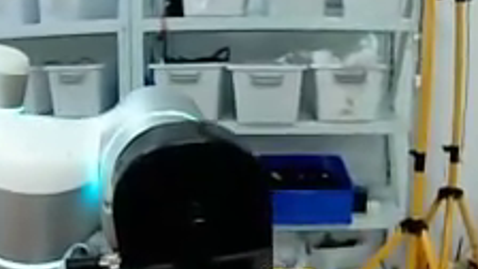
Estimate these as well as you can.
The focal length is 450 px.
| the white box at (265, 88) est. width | 0.24 m |
